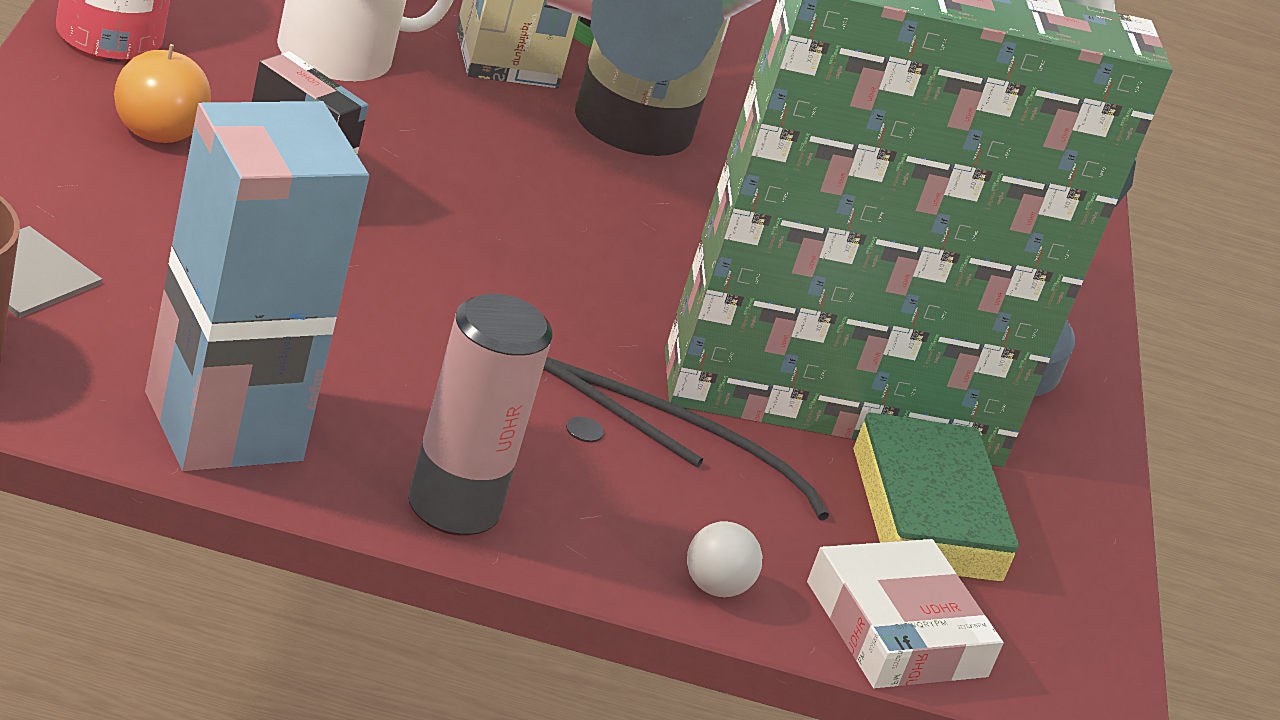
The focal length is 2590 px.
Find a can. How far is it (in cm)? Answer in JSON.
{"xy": [479, 413], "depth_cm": 138.8}
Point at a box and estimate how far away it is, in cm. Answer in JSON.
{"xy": [904, 613], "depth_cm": 144.1}
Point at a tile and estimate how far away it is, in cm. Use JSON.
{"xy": [45, 274], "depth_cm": 153.3}
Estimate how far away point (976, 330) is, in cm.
157.1
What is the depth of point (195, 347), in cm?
139.3
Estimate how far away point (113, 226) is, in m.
1.599
